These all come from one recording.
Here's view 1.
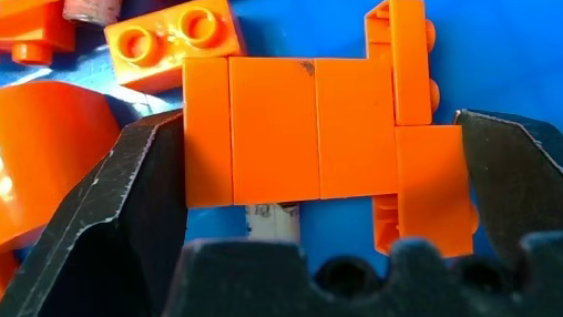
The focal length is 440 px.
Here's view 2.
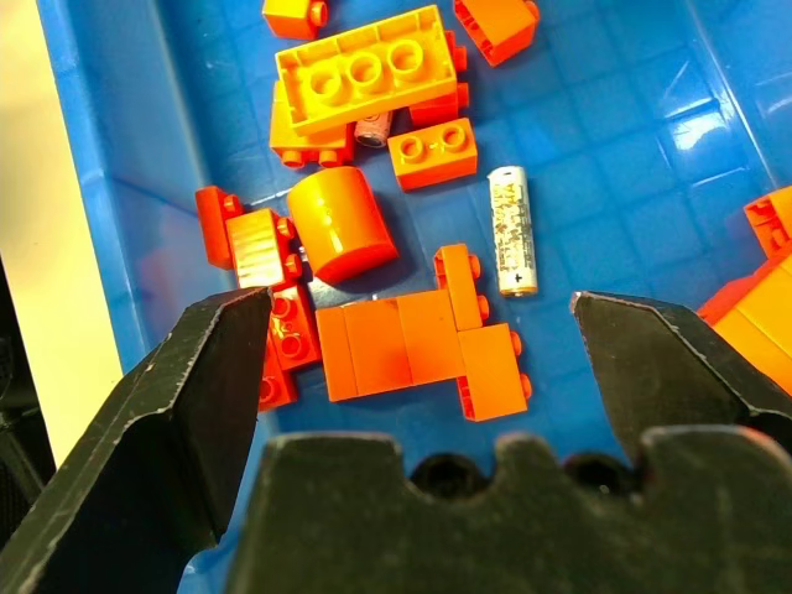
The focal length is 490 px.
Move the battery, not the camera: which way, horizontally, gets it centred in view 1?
Right
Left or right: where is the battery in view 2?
Right
